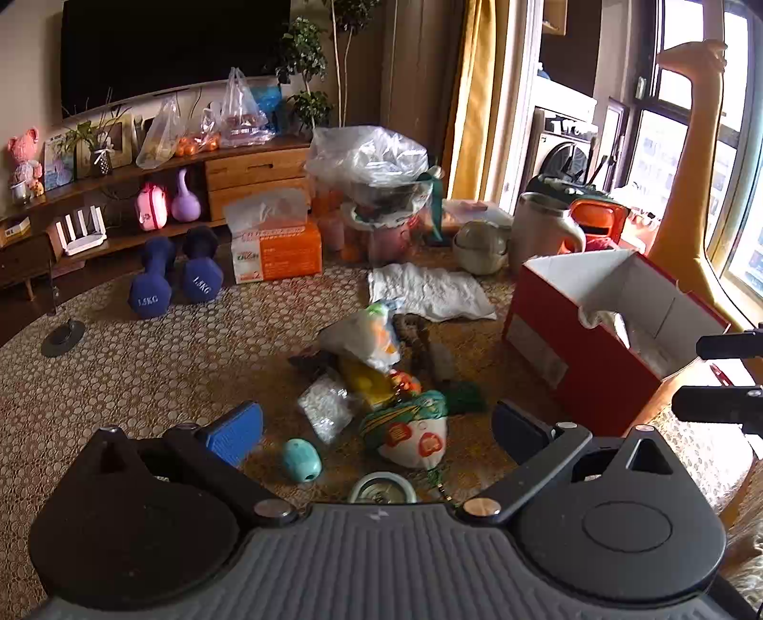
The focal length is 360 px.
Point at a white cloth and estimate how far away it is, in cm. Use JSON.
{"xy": [438, 295], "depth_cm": 50.1}
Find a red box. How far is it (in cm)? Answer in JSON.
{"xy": [605, 386], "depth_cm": 28.5}
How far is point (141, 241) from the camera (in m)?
1.33
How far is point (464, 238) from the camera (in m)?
0.53
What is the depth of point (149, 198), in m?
1.30
